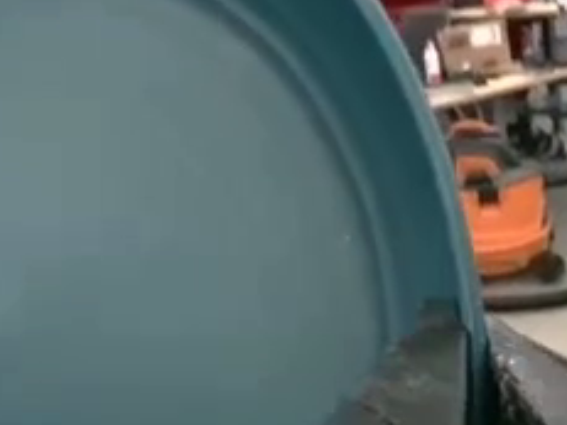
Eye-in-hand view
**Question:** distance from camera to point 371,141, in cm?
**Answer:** 12.7

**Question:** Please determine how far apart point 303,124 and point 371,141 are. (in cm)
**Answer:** 1.3

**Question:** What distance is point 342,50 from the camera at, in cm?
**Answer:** 12.7

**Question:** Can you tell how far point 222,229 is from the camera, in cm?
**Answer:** 13.7

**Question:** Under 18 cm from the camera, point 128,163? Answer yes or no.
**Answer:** Yes.

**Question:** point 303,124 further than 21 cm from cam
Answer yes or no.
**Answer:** No.

